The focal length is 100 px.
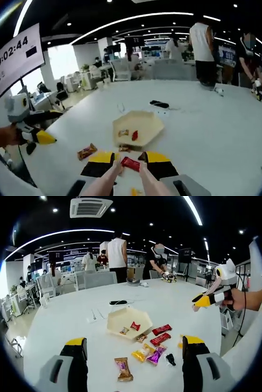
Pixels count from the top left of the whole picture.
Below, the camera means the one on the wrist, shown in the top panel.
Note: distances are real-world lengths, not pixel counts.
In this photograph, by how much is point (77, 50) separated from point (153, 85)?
596.4 cm

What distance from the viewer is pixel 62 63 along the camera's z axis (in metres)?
4.18

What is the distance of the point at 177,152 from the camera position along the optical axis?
26.8 cm

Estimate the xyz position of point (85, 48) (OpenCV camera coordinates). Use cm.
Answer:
(-290.6, -326.9, 538.0)

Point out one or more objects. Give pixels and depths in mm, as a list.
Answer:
- white table [213,125]: 322 mm
- brown-wrapped candy [86,152]: 307 mm
- small red candy [134,135]: 359 mm
- gold candy [124,132]: 389 mm
- cream hexagonal tray [145,123]: 434 mm
- red candy bar [129,164]: 255 mm

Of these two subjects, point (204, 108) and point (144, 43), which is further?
point (144, 43)

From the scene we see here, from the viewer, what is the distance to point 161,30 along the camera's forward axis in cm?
505.3

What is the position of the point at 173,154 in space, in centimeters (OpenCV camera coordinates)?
(14.1, 18.3, 26.6)

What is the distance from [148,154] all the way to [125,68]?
2.20 metres

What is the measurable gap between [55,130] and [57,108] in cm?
171.3

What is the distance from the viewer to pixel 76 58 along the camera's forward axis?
490.1 cm

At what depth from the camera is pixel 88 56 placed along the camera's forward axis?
18.643 ft

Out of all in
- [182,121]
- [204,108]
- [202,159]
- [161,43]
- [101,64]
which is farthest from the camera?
[161,43]

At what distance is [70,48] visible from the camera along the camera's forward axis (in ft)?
14.63

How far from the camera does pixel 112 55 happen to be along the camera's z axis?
3895 mm

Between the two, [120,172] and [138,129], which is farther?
[138,129]

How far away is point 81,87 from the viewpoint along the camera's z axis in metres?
4.20

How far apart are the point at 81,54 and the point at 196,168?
6.66 metres
